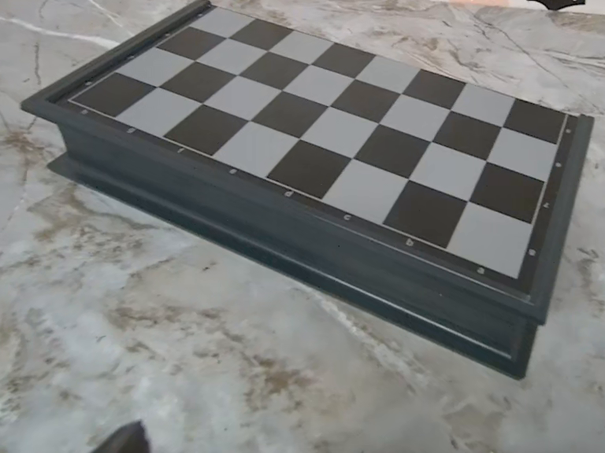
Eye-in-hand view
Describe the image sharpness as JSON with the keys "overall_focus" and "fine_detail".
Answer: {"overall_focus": "slightly soft", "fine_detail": "smeared"}
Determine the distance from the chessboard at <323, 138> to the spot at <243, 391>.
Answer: 10 cm
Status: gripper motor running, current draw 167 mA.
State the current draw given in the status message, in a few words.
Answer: 167 mA
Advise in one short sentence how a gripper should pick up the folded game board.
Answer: Grip it firmly by its raised outer edges and keep it level so it doesn't fall open.
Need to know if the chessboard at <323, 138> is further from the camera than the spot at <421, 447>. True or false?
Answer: True
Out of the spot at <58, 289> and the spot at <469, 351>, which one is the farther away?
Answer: The spot at <58, 289>
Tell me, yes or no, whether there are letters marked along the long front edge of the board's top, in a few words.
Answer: Yes, small letters are there.
